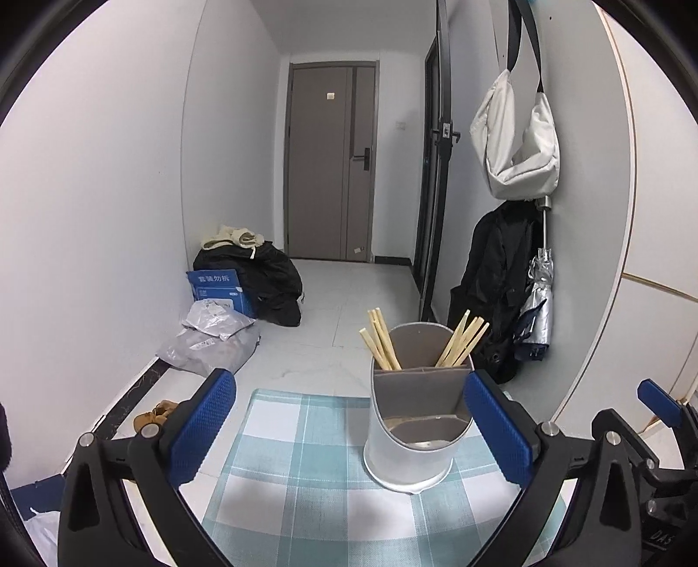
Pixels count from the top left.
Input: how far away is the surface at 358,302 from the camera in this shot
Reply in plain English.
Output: Maybe 1.751 m.
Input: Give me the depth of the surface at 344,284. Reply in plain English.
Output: Its depth is about 2.043 m.
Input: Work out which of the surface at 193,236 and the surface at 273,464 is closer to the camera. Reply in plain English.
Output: The surface at 273,464 is in front.
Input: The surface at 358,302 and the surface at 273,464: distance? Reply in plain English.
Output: It's about 1.485 m.
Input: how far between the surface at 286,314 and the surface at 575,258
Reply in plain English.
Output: I'd say 1.270 m.
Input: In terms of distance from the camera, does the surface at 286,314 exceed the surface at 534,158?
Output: yes
